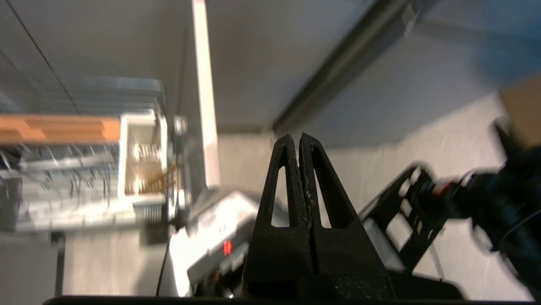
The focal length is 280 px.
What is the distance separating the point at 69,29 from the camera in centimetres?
50.2

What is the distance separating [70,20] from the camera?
486 millimetres

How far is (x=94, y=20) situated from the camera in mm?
494

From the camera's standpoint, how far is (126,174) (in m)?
0.499

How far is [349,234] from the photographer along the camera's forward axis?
0.083 m

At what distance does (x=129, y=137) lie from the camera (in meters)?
0.519

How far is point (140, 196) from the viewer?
0.500m
